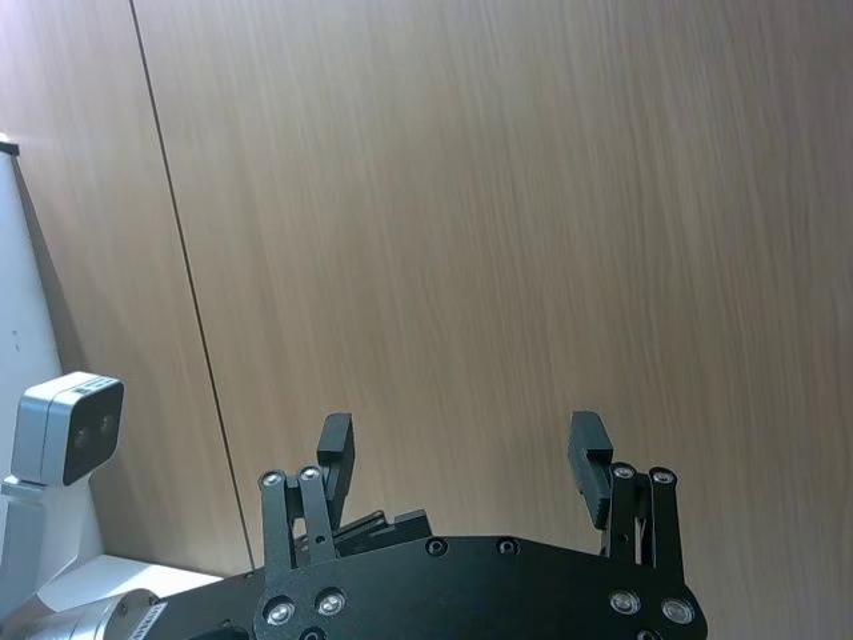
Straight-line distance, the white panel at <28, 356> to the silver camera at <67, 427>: 762 millimetres.
